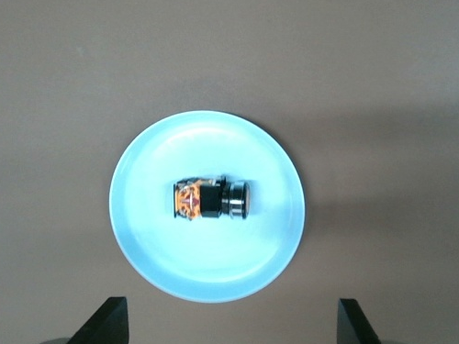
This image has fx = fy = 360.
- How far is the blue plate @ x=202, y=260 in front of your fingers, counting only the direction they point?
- 0.191 m in the pointing direction.
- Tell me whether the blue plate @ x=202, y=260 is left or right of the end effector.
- From what I can see, left.
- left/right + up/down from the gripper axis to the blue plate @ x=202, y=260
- Move 0.043 m left and 0.031 m down.
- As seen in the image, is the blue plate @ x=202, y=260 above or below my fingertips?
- In the image, the blue plate @ x=202, y=260 is above the fingertips.
